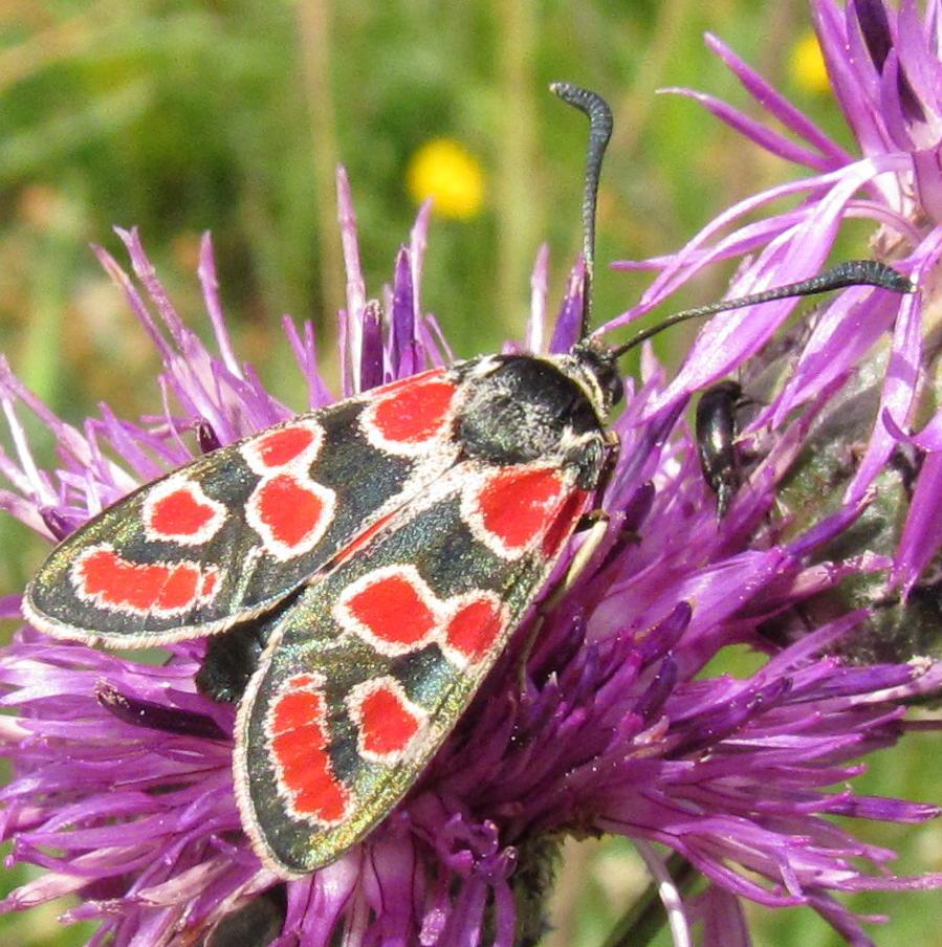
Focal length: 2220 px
Q: what is distance of the moth with red spots seen at (356, 569) to the camera
Round it.
A: approximately 2 inches
